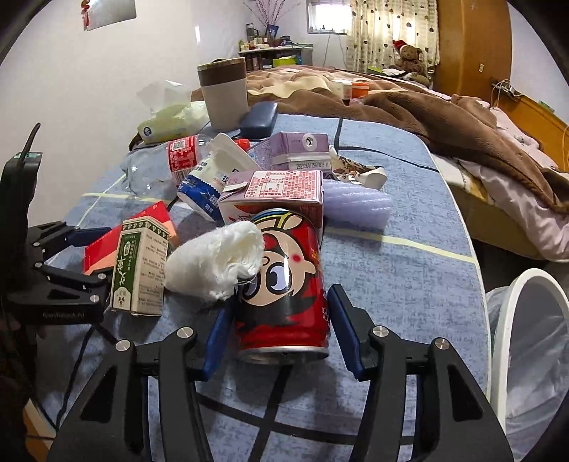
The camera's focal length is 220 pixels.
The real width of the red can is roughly 4 centimetres.
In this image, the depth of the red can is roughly 9 centimetres.
